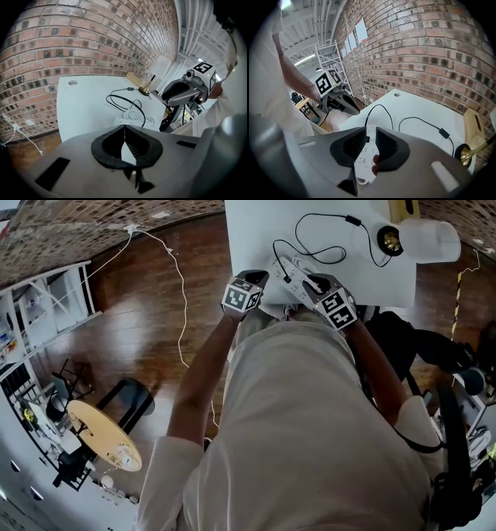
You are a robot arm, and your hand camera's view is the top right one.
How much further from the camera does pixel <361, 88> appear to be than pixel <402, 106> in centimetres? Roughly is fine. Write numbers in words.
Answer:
ninety-three centimetres
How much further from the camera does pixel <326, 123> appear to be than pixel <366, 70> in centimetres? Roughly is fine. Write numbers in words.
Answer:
forty-eight centimetres
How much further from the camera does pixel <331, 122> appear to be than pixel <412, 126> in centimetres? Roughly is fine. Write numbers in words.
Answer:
one hundred eleven centimetres
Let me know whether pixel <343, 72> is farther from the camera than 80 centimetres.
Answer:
yes
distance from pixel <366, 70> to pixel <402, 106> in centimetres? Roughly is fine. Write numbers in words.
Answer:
seventy-four centimetres
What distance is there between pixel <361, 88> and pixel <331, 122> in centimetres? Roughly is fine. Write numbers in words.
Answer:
one hundred twenty-four centimetres
